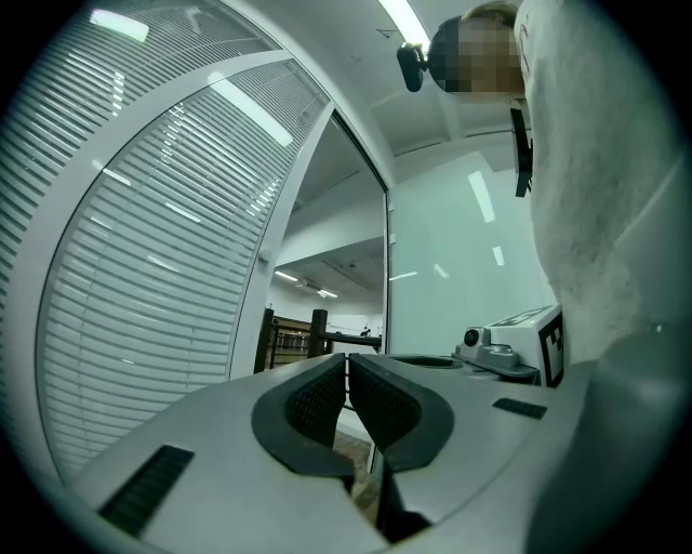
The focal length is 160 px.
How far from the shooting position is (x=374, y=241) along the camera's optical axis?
6.411 feet

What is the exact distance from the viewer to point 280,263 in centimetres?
294.3

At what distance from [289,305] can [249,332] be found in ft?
15.836

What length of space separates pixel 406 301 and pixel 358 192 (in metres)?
1.964

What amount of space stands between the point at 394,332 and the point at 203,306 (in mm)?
948

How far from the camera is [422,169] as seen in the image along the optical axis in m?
1.806

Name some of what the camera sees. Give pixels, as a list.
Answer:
- blinds (150, 281)

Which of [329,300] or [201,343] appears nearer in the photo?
[201,343]

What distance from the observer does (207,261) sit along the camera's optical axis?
0.287 metres

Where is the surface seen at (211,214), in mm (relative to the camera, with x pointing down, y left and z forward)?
(-140, 304, 295)

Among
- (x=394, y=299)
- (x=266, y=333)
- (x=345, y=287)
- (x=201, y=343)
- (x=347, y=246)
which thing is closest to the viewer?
(x=201, y=343)

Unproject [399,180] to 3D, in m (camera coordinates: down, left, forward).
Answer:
(-1.292, -0.713, 1.944)

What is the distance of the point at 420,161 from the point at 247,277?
2521 mm

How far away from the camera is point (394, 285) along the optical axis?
3.498ft

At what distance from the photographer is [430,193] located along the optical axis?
43.05 inches

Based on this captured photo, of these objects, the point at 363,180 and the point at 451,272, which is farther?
the point at 363,180

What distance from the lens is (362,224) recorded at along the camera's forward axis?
204.1cm

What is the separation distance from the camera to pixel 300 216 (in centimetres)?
306.8
